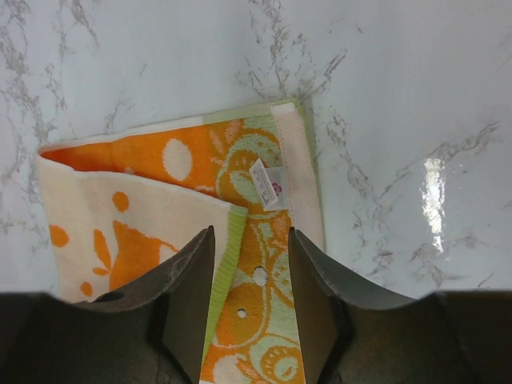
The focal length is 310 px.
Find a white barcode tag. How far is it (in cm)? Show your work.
Position in the image: (266, 191)
Edges: (254, 162), (271, 205)
Span in pixels = √((271 - 254)² + (205 - 162)²) = 46 px
True span ≈ 3.2 cm
Distance from the camera = focal length × true span / span in pixels = 310 × 3.2 / 46 = 21.6 cm
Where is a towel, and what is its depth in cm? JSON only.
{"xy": [205, 154], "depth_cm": 23.6}
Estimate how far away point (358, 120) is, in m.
0.192
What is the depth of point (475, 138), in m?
0.170
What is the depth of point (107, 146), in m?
0.271
